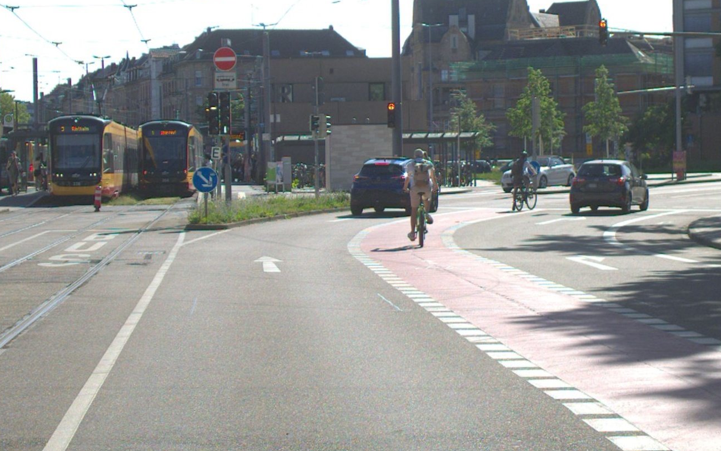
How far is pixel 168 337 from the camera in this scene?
17203 mm

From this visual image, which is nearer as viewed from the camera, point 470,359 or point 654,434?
point 654,434

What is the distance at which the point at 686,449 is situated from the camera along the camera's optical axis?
33.8ft

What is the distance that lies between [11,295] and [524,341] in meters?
8.35

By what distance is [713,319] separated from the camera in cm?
1895

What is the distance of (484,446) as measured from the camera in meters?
10.3

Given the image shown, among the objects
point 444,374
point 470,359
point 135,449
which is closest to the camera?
point 135,449

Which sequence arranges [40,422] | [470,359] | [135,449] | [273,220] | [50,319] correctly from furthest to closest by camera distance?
[273,220]
[50,319]
[470,359]
[40,422]
[135,449]

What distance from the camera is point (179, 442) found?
10780 millimetres

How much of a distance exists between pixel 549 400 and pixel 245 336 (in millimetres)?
5324

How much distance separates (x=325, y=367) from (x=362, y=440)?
4020 millimetres

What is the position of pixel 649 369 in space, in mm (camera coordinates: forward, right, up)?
(14405, 2181, -1077)

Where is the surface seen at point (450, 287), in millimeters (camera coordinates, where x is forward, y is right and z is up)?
(24091, 1143, -784)

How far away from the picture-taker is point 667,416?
1140 centimetres

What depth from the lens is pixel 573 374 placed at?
1403 centimetres

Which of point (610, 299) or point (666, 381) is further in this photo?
point (610, 299)

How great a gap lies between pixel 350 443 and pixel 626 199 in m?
43.7

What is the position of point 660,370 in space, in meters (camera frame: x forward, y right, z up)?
(14.40, 2.27, -1.08)

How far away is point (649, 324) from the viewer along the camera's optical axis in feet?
60.3

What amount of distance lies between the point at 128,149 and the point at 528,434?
64.9 metres

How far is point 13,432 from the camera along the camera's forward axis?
11155mm

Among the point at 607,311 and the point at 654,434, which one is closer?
the point at 654,434

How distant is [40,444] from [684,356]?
6495 millimetres
